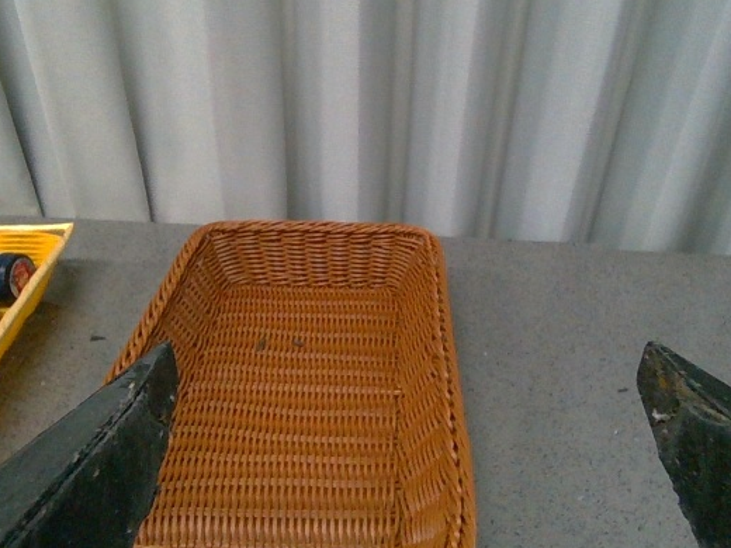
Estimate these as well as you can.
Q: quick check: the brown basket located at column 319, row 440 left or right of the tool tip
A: left
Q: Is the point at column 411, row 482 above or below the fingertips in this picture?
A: below
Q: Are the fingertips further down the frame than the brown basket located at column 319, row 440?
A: no
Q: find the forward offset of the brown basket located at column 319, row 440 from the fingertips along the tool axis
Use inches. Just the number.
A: 7.8
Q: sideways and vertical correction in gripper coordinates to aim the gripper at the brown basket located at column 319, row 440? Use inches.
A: left by 1.2, then down by 10.5
